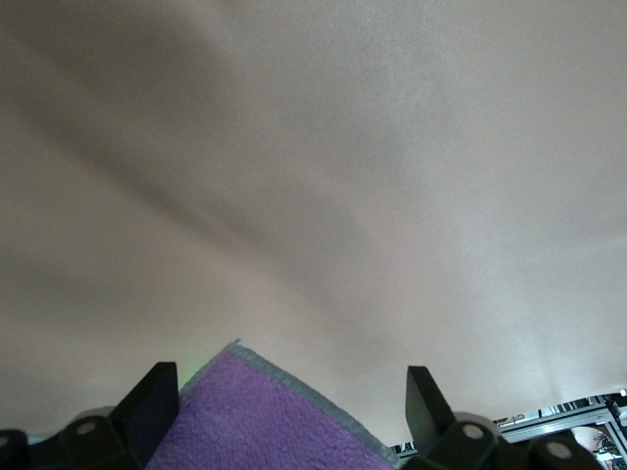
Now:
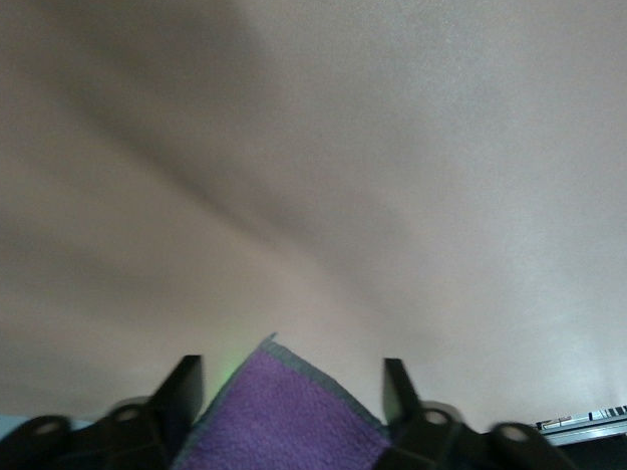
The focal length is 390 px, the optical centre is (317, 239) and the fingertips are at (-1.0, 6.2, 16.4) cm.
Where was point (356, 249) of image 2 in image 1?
[314, 258]
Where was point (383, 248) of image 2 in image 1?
[340, 257]
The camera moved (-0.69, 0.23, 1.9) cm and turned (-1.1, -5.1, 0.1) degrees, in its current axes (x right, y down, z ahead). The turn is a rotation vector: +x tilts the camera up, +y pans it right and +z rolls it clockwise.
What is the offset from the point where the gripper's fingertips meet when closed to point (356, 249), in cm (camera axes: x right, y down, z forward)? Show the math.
Match in image 1: (314, 258)
Lens distortion: small
Without the rotation = (314, 258) rotated by (1.1, 5.1, -0.1) degrees = (349, 251)
Disparity in x = 349 - 356 = -7 px, too small to triangulate
Estimated depth ~ 39.2 cm
Right of the camera = (x - centre x) * depth / focal length = (356 - 317) * 39.2 / 390 = 3.9 cm
Down from the camera = (y - centre y) * depth / focal length = (249 - 239) * 39.2 / 390 = 1.0 cm
From the fingertips = (right, down, depth) - fingertips = (3.9, 1.0, 39.2) - (-1.0, 6.2, 16.4) = (4.9, -5.2, 22.8) cm
Between the fingers? no
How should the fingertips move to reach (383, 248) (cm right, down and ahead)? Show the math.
Match in image 1: (340, 257)
Lens distortion: small
Without the rotation = (340, 257) rotated by (1.1, 5.1, -0.1) degrees = (375, 250)
Disparity in x = 375 - 383 = -8 px, too small to triangulate
Estimated depth ~ 39.5 cm
Right of the camera = (x - centre x) * depth / focal length = (383 - 317) * 39.5 / 390 = 6.7 cm
Down from the camera = (y - centre y) * depth / focal length = (248 - 239) * 39.5 / 390 = 0.9 cm
From the fingertips = (right, down, depth) - fingertips = (6.7, 0.9, 39.5) - (-1.0, 6.2, 16.4) = (7.7, -5.3, 23.1) cm
Between the fingers? no
